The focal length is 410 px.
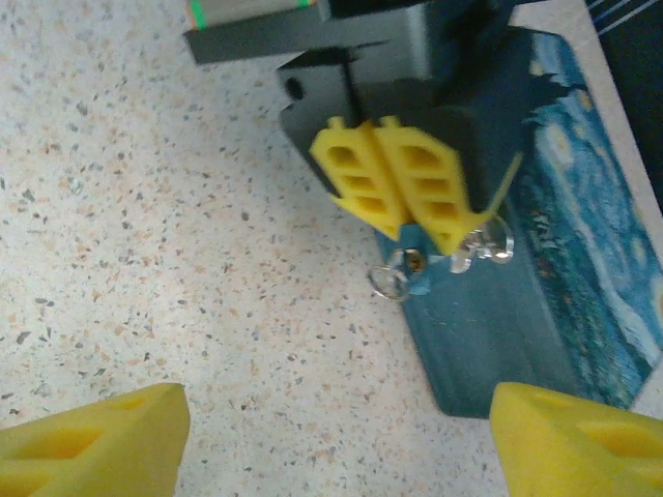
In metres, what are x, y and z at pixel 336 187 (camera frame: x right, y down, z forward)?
(0.001, -0.021, 0.134)

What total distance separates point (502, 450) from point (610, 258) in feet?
0.464

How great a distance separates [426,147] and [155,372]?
0.380ft

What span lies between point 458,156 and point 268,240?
10.2 centimetres

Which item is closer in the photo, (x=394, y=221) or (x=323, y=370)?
(x=394, y=221)

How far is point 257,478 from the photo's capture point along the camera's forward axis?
0.495ft

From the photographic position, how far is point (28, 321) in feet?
0.408

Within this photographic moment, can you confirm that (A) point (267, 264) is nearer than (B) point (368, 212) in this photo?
No

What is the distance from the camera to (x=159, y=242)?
0.152 metres

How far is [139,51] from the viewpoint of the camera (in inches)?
6.50

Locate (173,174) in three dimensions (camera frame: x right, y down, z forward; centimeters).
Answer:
(-6.3, -3.1, 16.1)

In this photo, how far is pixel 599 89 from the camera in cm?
45.5

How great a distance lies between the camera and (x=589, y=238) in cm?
18.1

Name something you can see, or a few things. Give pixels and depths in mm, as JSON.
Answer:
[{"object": "padlock", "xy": [406, 271], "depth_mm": 128}]

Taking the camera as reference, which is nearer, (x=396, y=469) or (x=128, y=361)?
(x=128, y=361)

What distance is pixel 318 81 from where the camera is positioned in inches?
3.86

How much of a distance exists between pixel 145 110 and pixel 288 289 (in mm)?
93

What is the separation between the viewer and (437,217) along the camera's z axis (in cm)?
12.3
